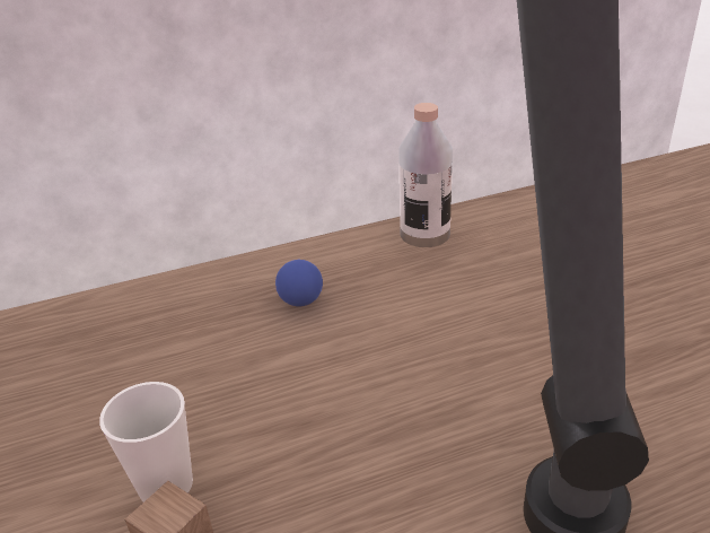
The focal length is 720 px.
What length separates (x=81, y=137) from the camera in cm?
117.8

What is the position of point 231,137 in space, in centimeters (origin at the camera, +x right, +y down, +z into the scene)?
(-21.4, -22.6, 126.4)

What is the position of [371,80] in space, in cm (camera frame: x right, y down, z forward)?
(3.1, -33.7, 129.8)

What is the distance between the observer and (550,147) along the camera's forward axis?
392mm

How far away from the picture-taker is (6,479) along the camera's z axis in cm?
68.9

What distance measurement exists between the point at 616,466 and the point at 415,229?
0.492m

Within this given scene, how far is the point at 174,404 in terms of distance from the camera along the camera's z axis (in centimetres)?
64.3

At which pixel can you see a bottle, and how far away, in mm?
[426, 181], 910 mm

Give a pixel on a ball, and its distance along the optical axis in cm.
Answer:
(298, 282), 84.1 cm

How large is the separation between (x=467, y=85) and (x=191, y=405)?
88.3 cm

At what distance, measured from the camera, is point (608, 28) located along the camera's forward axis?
353 millimetres

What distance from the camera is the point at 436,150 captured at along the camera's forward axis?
0.894 metres

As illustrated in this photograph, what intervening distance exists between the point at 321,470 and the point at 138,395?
179mm

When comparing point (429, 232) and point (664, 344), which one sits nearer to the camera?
point (664, 344)

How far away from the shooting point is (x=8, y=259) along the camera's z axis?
1.245 m

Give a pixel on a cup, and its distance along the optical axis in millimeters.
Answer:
(156, 451), 601 millimeters

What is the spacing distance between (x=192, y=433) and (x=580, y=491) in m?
0.377

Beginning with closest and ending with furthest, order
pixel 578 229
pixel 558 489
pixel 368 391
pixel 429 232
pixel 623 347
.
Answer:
pixel 578 229, pixel 623 347, pixel 558 489, pixel 368 391, pixel 429 232

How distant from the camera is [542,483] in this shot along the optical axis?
0.603 metres

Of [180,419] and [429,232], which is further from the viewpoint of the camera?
[429,232]
